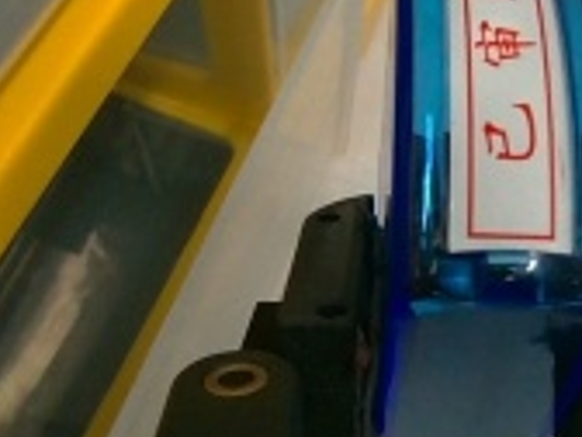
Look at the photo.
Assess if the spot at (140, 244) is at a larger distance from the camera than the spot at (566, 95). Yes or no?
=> Yes.
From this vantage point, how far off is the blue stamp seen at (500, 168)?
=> 6.6 centimetres.
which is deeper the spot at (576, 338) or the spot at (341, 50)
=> The spot at (341, 50).
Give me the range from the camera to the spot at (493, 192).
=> 6.5 centimetres.
